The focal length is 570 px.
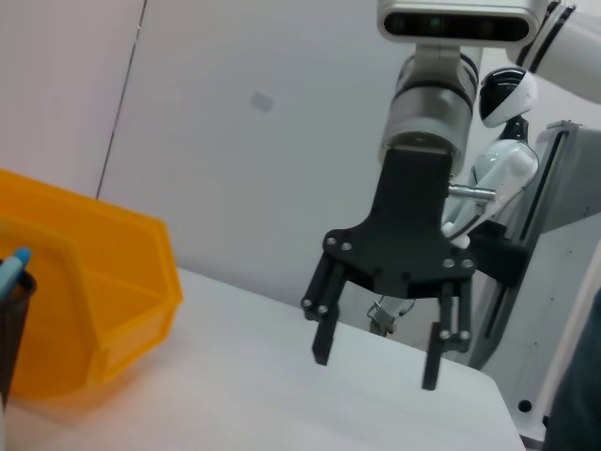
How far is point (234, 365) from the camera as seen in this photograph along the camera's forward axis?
0.54 m

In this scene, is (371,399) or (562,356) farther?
(562,356)

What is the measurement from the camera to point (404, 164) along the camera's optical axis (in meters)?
0.37

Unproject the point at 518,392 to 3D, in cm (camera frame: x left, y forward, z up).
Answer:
(-75.5, 194.2, -55.4)

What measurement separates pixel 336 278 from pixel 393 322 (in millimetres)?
1693

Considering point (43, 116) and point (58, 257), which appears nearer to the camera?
point (58, 257)

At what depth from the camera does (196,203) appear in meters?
0.83

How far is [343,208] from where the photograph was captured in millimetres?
801

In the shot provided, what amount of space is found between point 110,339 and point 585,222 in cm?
179.2

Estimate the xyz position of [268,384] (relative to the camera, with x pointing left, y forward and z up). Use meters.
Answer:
(0.024, 0.519, -0.142)

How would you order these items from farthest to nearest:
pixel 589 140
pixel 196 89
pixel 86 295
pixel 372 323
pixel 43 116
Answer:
pixel 372 323 > pixel 589 140 > pixel 196 89 > pixel 43 116 > pixel 86 295

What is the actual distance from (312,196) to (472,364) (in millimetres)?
1444

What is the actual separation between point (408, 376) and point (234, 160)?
1.234ft

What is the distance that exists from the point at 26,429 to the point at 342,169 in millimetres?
536

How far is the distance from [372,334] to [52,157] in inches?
18.31

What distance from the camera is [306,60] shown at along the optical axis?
779 mm

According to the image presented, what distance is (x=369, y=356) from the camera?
674 mm

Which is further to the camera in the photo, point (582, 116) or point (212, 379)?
point (582, 116)

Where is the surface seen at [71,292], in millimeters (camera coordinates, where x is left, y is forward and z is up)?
(138, 357, -40)

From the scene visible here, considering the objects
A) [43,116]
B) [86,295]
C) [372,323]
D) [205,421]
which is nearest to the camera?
[86,295]

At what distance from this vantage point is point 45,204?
1.616ft

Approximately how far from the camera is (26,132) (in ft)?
2.13

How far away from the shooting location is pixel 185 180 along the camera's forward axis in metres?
0.82
